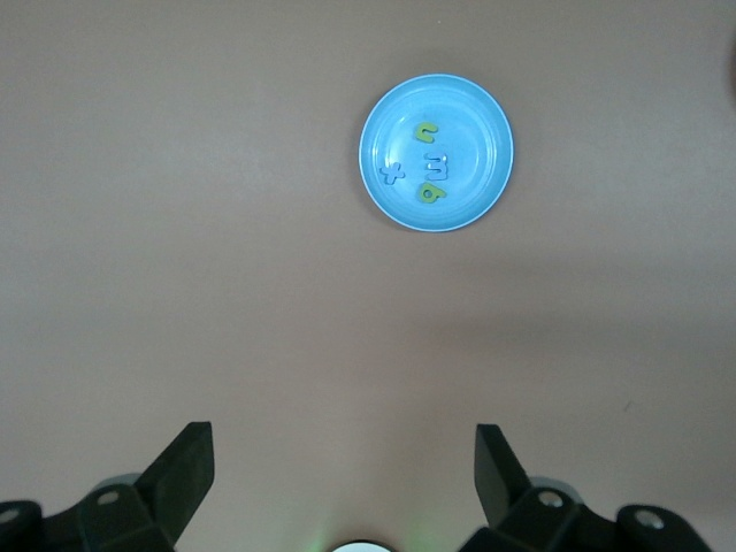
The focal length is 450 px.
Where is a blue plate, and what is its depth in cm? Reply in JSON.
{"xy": [378, 121], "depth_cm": 58.3}
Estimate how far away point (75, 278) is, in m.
0.652
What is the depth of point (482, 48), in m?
0.577
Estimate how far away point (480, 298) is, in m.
0.633
